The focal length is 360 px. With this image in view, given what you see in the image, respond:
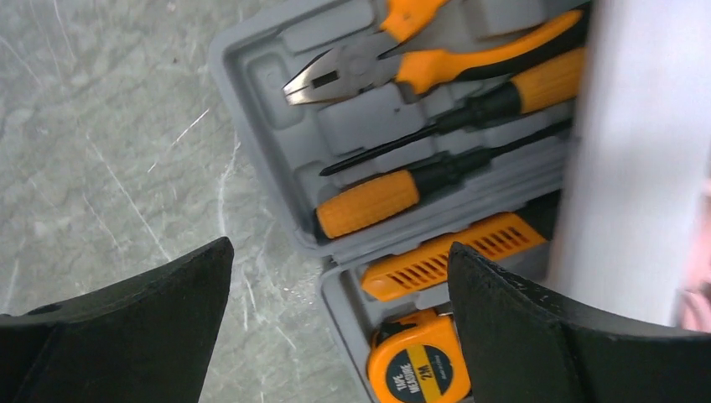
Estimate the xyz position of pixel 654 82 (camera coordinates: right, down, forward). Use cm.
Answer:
(8.2, -3.3, 9.8)

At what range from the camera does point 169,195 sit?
208mm

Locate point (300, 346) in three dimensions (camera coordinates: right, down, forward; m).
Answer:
(-0.035, 0.093, 0.236)

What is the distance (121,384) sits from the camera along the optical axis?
0.078m

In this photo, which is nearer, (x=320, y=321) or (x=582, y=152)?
(x=582, y=152)

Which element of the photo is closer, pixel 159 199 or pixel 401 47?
pixel 401 47

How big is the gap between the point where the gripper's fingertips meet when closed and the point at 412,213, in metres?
0.058

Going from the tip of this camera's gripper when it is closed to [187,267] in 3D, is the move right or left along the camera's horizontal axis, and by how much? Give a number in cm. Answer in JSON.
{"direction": "left", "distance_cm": 4.4}

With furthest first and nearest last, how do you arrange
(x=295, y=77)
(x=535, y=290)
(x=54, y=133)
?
1. (x=54, y=133)
2. (x=295, y=77)
3. (x=535, y=290)

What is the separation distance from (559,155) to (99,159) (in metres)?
0.250

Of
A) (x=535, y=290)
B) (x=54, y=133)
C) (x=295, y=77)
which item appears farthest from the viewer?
(x=54, y=133)

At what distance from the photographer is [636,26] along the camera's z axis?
0.099 metres

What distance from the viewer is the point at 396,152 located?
0.187 m

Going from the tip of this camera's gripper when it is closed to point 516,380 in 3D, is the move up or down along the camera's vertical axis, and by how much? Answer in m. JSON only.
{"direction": "down", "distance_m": 0.024}

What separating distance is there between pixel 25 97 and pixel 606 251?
276mm

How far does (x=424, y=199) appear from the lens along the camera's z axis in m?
0.193

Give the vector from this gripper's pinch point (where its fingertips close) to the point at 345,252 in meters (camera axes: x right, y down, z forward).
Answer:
(0.001, 0.009, 0.047)

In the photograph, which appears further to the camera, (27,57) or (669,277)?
(27,57)

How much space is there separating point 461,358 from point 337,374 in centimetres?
8.4

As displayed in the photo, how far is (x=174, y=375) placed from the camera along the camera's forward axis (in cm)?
10.0

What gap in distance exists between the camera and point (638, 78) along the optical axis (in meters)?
0.100

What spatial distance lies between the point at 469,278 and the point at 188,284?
0.089 metres

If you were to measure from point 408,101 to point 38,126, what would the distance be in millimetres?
201

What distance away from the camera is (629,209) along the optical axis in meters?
0.105

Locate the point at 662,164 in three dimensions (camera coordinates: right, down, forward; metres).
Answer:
(0.085, -0.011, 0.099)

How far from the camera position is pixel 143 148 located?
0.658ft

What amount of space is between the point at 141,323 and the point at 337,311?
0.439ft
